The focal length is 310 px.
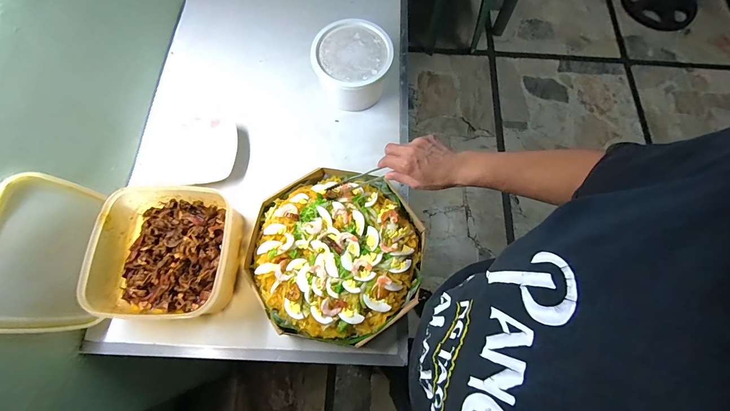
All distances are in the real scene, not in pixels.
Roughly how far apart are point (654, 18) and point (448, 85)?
3.987ft

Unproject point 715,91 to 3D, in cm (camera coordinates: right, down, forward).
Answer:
(170.7, -55.6, 152.5)

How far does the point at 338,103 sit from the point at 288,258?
14.45 inches

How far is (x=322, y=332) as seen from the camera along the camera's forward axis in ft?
1.69

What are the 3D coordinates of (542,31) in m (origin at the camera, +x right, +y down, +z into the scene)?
(0.951, -0.927, 1.672)

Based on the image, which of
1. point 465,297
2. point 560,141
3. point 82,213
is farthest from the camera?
point 560,141

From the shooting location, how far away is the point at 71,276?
0.48m

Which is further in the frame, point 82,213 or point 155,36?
point 155,36

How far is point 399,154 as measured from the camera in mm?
477

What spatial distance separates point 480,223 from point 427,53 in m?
0.91

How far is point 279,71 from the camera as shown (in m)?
0.73

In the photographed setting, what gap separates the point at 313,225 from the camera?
0.56 meters

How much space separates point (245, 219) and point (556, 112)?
5.029 ft

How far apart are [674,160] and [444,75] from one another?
1.47 meters

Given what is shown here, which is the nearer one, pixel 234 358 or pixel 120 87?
pixel 234 358

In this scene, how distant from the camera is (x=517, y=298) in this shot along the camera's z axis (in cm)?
24.0

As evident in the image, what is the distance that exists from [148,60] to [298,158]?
1.365 ft

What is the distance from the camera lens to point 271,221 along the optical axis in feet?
1.86

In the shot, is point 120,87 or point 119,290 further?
point 120,87

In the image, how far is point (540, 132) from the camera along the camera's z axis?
4.862ft

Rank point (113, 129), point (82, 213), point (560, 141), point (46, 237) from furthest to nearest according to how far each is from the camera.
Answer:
1. point (560, 141)
2. point (113, 129)
3. point (82, 213)
4. point (46, 237)

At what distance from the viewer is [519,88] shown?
153.6 centimetres

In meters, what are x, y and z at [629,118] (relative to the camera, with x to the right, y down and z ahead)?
(1.241, -0.407, 1.470)
